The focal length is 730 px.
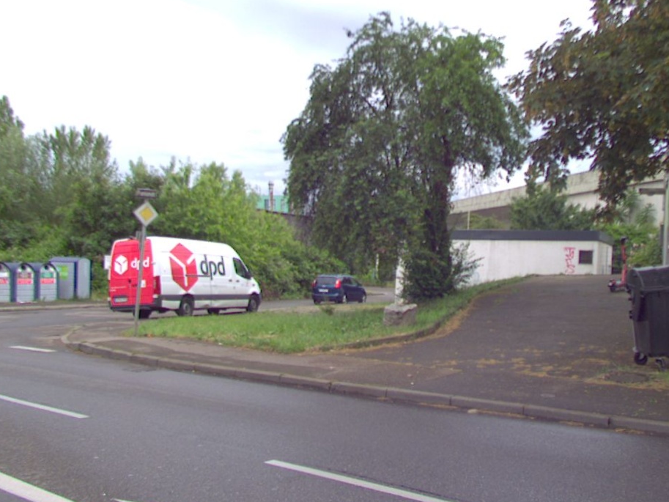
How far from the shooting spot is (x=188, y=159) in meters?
39.8

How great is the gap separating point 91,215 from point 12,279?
872 centimetres

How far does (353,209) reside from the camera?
17.6 meters

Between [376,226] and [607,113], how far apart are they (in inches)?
323

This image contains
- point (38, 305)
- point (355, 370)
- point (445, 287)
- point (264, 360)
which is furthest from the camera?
point (38, 305)

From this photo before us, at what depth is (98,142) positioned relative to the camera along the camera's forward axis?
4452 centimetres

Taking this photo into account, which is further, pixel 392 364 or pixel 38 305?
pixel 38 305

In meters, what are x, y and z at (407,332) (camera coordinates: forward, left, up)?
(13.65, -1.39, -1.49)

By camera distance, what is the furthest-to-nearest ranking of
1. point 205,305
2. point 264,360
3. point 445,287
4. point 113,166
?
point 113,166 > point 205,305 > point 445,287 > point 264,360

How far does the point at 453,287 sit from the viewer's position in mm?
18617

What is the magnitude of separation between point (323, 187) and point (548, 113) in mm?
9708

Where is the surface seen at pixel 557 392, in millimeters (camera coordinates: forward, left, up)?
(8963, -2800, -1714)

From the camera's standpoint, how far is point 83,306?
104 ft

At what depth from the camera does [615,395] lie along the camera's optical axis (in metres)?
8.59

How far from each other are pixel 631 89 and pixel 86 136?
40206mm

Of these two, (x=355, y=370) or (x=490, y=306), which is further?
(x=490, y=306)

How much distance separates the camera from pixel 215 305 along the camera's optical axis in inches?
1012

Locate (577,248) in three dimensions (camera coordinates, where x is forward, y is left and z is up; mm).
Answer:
(31666, -10713, 138)

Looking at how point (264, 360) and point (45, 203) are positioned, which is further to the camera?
point (45, 203)

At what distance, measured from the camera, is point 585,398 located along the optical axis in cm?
861

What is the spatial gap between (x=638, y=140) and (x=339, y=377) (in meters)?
5.12

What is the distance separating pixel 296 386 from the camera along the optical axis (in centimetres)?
1054

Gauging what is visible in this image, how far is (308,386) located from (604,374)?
4.11 m
